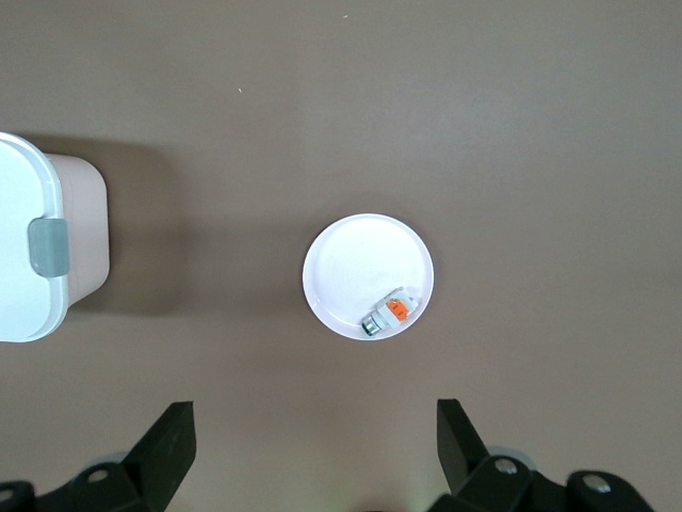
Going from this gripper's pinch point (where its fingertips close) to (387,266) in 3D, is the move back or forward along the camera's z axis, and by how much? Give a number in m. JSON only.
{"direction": "forward", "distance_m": 0.429}

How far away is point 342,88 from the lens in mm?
548

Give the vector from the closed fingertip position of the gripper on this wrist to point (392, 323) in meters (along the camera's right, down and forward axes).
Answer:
(0.081, 0.034, 0.422)

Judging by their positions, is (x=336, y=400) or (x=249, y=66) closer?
(x=249, y=66)

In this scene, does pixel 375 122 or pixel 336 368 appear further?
pixel 336 368

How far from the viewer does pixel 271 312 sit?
2.027ft

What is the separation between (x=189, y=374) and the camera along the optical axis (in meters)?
0.65

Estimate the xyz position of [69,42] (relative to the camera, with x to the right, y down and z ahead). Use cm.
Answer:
(-36.8, -29.0, 55.0)

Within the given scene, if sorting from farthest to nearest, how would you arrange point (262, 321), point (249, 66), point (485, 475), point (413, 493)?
point (413, 493), point (262, 321), point (249, 66), point (485, 475)

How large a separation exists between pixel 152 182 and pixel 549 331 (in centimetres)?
61.5

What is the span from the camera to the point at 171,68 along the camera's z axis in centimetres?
55.2

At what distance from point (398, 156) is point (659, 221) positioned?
374mm

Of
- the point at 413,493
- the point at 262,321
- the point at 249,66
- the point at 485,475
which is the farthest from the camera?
the point at 413,493

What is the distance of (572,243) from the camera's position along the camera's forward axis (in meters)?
0.58

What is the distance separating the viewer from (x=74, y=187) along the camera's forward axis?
0.50 meters

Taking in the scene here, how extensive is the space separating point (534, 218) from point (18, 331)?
0.66 metres

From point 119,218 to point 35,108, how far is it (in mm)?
185

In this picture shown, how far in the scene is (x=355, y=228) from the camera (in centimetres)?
58.2

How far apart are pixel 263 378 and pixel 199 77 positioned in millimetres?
445

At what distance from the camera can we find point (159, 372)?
2.121 feet

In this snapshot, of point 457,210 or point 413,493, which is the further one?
point 413,493

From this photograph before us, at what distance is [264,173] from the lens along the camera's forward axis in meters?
0.58

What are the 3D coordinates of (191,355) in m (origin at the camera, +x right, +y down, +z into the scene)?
(-0.236, 0.152, 0.638)

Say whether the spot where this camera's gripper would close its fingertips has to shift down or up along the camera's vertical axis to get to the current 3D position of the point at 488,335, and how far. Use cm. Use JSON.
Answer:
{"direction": "down", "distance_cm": 5.6}

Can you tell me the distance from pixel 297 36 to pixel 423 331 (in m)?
0.44

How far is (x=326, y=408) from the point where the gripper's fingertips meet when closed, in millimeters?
514

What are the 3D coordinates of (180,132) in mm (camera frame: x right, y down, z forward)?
(-225, -173, 569)
